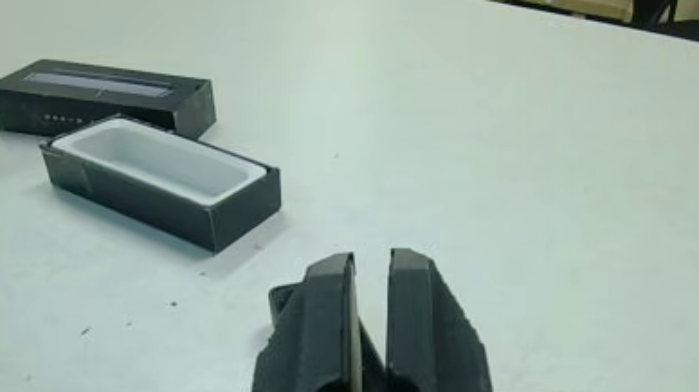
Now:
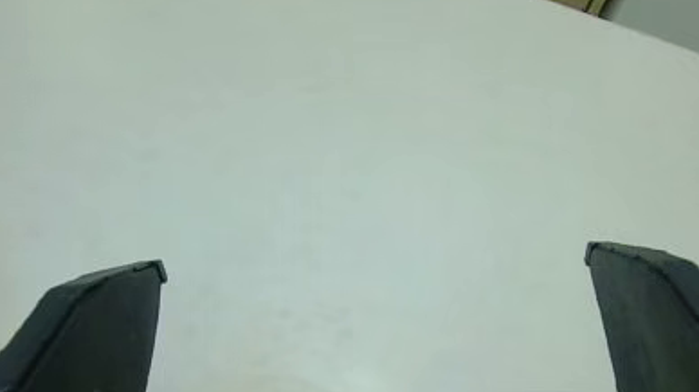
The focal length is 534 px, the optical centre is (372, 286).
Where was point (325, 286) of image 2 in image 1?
[621, 383]
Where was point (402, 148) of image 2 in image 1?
[689, 247]
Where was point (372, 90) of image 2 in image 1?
[651, 188]
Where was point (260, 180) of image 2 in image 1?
[552, 277]
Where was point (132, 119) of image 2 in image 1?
[444, 220]
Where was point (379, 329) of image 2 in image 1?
out of view
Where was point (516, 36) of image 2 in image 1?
out of view
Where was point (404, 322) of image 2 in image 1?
out of view
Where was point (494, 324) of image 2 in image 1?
out of view
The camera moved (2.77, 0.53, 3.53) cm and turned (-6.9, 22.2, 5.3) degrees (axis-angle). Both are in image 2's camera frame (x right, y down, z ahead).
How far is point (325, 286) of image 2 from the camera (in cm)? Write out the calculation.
Same point in image 1: (621, 383)
Lens distortion: small
Without the rotation = (621, 383) rotated by (6.9, -22.2, -5.3) degrees = (401, 299)
Shift in x = 401 − 325 = 76 px
Pixels from centre = 401 − 372 = 29 px
Depth = (focal length × move right − pixels from centre × move ahead) / shift = (534 × 2.77 − 29 × 3.53) / 76 = (1479.18 − 102.37) / 76 = 1376.81 / 76 = 18.1 cm
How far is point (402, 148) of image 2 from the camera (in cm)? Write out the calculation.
Same point in image 1: (689, 247)
Lens distortion: small
Without the rotation = (689, 247) rotated by (6.9, -22.2, -5.3) degrees = (448, 173)
Shift in x = 448 − 402 = 46 px
Pixels from centre = 448 − 372 = 76 px
Depth = (focal length × move right − pixels from centre × move ahead) / shift = (534 × 2.77 − 76 × 3.53) / 46 = (1479.18 − 268.28) / 46 = 1210.9 / 46 = 26.3 cm
